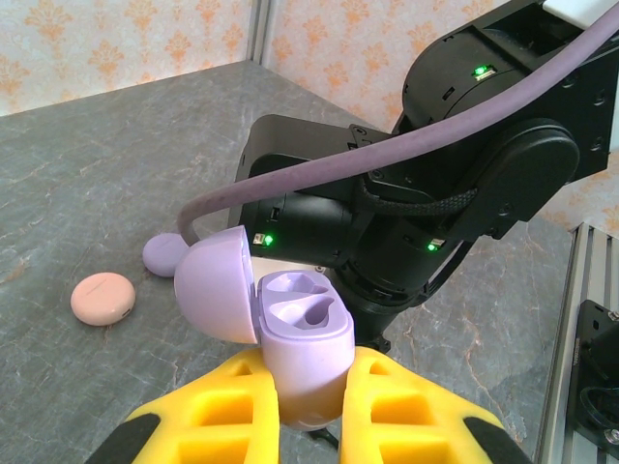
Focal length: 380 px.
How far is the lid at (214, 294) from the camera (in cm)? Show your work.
Physical size ≈ 2.2 cm
Edges: (209, 237), (219, 338)
Size in the image = sqrt((219 - 209)^2 + (338 - 237)^2) = 101 px
Depth = focal length * physical size / size in the image = 380 * 2.2 / 101 = 8.3 cm
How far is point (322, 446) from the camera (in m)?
0.295
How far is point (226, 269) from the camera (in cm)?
7.5
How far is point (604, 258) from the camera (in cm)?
57.8
